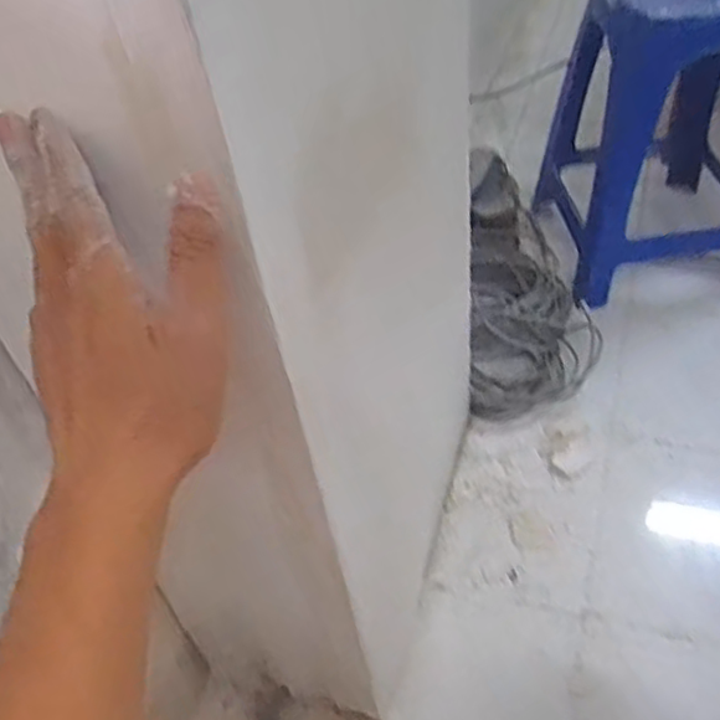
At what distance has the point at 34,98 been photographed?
0.452 m

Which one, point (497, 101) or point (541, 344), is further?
point (497, 101)

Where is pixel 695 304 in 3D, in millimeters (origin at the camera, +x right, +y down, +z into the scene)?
(570, -94, 1235)

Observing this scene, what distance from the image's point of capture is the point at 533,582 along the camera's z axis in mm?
948

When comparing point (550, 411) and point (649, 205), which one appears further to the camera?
point (649, 205)

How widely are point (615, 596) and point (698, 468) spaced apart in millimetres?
239

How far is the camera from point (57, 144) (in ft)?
1.163

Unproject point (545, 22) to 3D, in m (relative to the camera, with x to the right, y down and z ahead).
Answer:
(0.478, -0.856, 1.940)

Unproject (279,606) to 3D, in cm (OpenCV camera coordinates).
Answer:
(-7.2, 22.4, 67.6)

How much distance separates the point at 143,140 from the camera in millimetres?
358

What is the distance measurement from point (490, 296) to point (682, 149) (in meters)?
0.597

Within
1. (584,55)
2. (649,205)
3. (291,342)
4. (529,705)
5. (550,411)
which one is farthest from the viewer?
(649,205)

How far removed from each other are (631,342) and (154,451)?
1.105 meters

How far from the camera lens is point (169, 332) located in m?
0.309

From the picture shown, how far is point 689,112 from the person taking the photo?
1.342 meters

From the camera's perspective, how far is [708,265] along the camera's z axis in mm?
1272

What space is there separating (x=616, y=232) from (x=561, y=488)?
0.437 meters

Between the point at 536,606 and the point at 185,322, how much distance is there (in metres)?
0.745

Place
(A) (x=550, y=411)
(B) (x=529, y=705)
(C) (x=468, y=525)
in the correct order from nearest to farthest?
1. (B) (x=529, y=705)
2. (C) (x=468, y=525)
3. (A) (x=550, y=411)

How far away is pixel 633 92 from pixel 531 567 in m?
0.678

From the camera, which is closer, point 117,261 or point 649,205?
point 117,261

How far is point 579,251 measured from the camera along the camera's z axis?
4.177 ft

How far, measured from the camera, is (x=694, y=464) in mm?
1035
